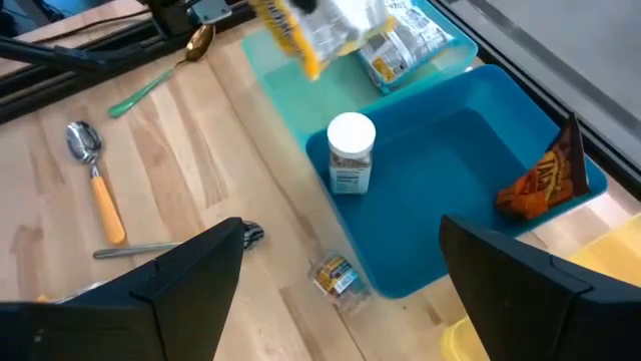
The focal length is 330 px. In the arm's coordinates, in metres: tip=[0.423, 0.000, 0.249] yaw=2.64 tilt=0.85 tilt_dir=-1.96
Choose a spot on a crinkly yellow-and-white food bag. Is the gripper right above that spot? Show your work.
Crinkly yellow-and-white food bag: pixel (322, 30)
Where the gripper would land: (358, 310)
Gap right in the image ≈ -0.018 m
Gap up in the image ≈ 0.204 m
Image right, in the arm's axes = (cos(yaw), sin(yaw)) = (cos(2.64), sin(2.64)) = (-0.877, 0.481)
Image up, in the arm's axes = (-sin(yaw), cos(yaw)) = (-0.481, -0.877)
Move = gap right × image right + gap up × image up = -0.018 × (-0.877, 0.481) + 0.204 × (-0.481, -0.877) = (-0.082, -0.188) m
New position = tip + move = (0.423, 0.000) + (-0.082, -0.188) = (0.341, -0.188) m
Distance to move = √((-0.082)² + (-0.188)²) = 0.205 m
Lined up (within 0.02 m)? 0.205 ≥ 0.02, so no
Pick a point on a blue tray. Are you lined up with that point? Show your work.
Blue tray: pixel (466, 133)
Where the gripper would land: (358, 310)
Gap right in the image ≈ 0.150 m
Gap up in the image ≈ 0.216 m
Image right, in the arm's axes = (cos(yaw), sin(yaw)) = (cos(2.64), sin(2.64)) = (-0.877, 0.481)
Image up, in the arm's axes = (-sin(yaw), cos(yaw)) = (-0.481, -0.877)
Move = gap right × image right + gap up × image up = 0.150 × (-0.877, 0.481) + 0.216 × (-0.481, -0.877) = (-0.235, -0.117) m
New position = tip + move = (0.423, 0.000) + (-0.235, -0.117) = (0.188, -0.117) m
Distance to move = √((-0.235)² + (-0.117)²) = 0.263 m
Lined up (within 0.02 m)? 0.263 ≥ 0.02, so no
